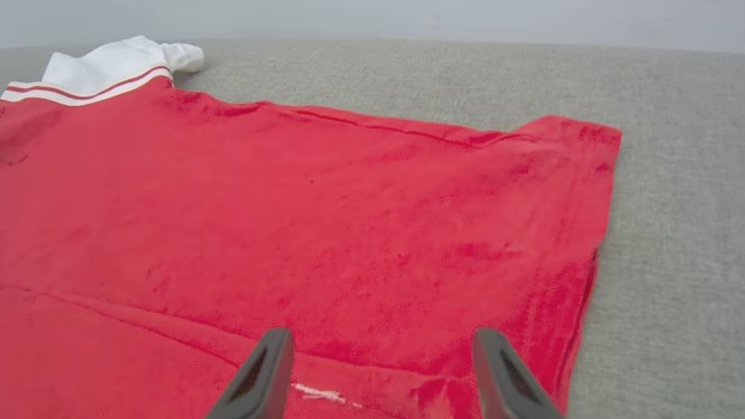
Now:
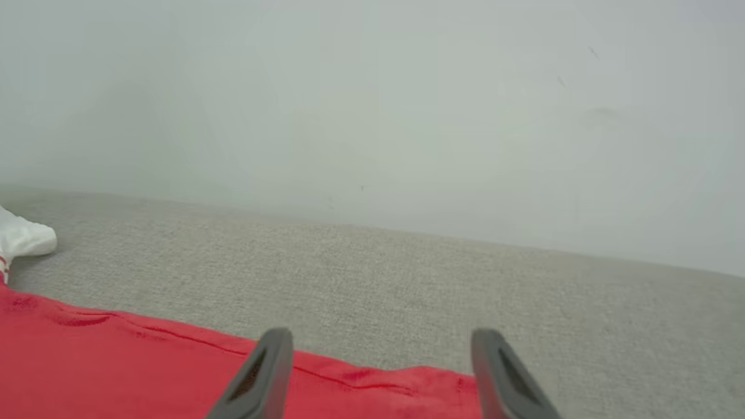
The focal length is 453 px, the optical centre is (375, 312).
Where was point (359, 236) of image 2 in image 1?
[480, 52]
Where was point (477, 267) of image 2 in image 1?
[625, 75]
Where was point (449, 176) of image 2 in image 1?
out of view
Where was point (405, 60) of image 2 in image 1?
out of view
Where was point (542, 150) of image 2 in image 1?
out of view
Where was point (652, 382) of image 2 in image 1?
out of view
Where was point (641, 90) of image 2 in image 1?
out of view
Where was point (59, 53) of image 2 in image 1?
out of view
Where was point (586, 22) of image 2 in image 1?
out of view
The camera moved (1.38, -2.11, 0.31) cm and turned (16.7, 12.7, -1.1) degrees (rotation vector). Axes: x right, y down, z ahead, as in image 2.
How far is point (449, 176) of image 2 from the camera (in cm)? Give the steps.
Same point in image 1: out of view, so can't triangulate
Estimated depth: about 48.5 cm
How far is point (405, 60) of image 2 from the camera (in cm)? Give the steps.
Same point in image 1: out of view, so can't triangulate
Estimated depth: about 42.8 cm
